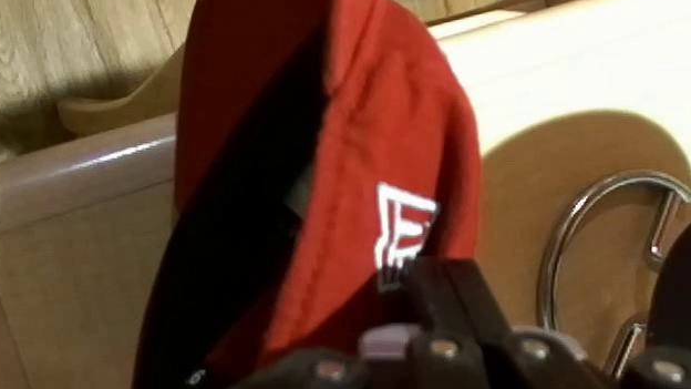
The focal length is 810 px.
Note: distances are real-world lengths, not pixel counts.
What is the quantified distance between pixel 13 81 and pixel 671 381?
1.088 metres

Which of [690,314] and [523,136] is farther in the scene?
[523,136]

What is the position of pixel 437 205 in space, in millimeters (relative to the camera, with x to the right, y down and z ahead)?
(20, 3, 180)

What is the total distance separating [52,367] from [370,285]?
20.2cm

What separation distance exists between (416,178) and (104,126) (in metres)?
0.763

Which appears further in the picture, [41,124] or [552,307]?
[41,124]

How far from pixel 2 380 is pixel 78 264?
55 millimetres

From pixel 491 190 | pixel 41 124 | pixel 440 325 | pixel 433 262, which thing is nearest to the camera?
pixel 440 325

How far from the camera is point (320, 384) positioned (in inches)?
4.53

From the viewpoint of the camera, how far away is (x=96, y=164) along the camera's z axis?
32.3cm

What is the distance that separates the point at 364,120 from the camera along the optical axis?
17.2 cm

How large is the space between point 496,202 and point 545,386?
30.4 cm

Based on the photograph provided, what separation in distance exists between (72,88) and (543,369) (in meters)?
1.078

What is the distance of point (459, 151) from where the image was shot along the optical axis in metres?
0.181

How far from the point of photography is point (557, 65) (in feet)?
1.433

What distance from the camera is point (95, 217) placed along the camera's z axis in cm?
32.3

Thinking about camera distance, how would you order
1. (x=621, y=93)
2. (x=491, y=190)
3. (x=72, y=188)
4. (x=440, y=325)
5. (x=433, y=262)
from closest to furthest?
1. (x=440, y=325)
2. (x=433, y=262)
3. (x=72, y=188)
4. (x=491, y=190)
5. (x=621, y=93)

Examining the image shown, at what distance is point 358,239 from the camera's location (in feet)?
0.545

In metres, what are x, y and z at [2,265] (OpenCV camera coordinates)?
(-0.134, 0.028, 0.310)

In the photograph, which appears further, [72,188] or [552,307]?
[552,307]

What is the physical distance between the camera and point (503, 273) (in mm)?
418

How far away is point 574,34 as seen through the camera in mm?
443

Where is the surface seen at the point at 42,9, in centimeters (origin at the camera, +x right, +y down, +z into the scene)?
(-41.3, -25.2, 109.1)
